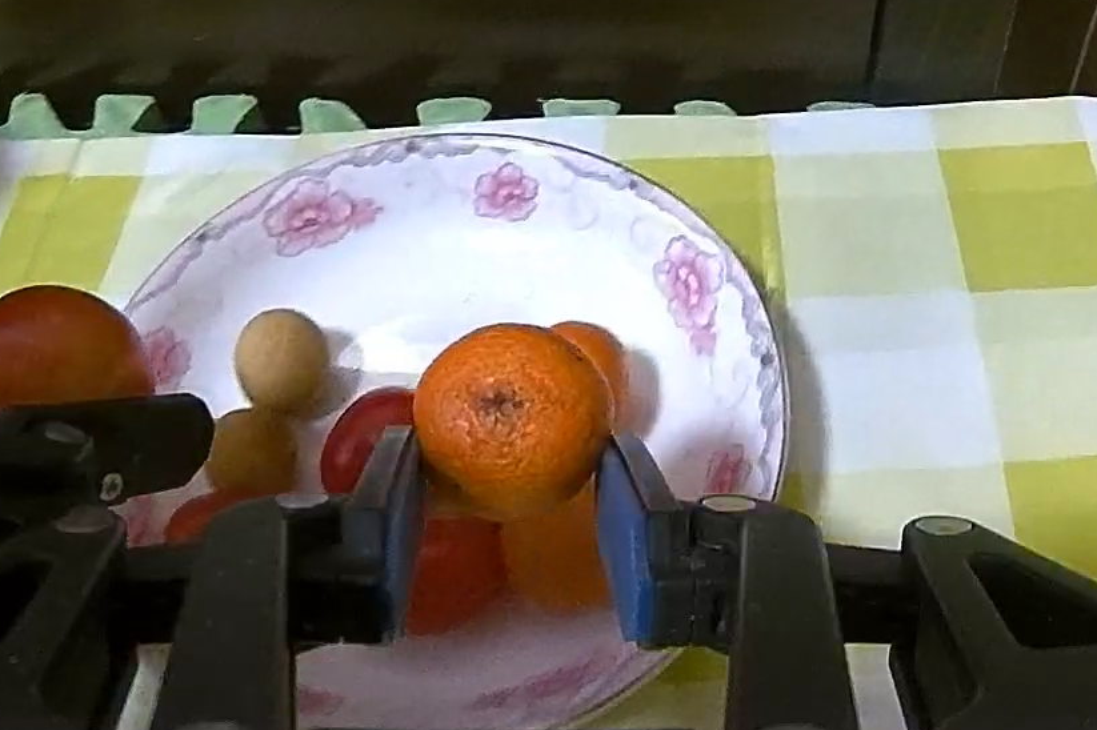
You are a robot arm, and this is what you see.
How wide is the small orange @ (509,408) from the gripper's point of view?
2.7cm
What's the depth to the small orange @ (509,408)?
13.6cm
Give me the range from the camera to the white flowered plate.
30.2cm
